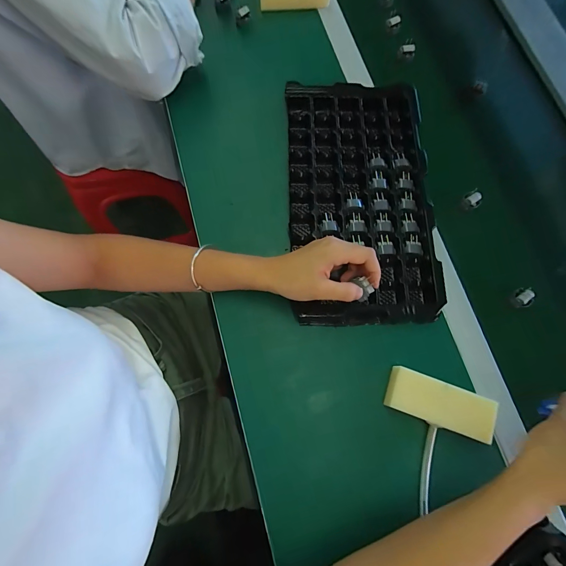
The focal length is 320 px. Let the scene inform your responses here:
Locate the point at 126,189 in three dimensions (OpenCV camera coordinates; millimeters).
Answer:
(-389, -232, 781)

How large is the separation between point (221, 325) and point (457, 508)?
0.32 meters

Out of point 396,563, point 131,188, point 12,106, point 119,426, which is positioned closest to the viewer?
point 119,426

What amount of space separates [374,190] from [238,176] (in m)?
0.40

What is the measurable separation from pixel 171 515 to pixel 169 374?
23.7 cm

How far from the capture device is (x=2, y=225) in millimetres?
291

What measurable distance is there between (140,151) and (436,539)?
0.79m

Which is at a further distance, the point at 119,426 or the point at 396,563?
the point at 396,563

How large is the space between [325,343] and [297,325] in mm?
44

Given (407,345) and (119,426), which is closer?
(119,426)

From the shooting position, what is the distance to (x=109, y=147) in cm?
67.0

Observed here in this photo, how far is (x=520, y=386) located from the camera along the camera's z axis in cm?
77.3

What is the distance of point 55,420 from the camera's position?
0.21 m

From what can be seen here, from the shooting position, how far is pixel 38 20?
0.39 metres

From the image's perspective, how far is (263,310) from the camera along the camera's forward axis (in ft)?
1.37

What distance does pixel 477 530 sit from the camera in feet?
0.96

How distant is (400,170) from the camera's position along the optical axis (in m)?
0.46

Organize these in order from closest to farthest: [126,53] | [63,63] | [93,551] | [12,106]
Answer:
[93,551] → [126,53] → [63,63] → [12,106]

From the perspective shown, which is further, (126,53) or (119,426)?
(126,53)

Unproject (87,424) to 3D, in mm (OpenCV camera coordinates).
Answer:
(-144, 104, 233)

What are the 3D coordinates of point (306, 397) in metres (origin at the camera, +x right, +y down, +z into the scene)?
(0.029, 0.144, 0.396)

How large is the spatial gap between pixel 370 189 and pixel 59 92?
0.55m

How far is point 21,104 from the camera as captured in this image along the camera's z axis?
58.9cm
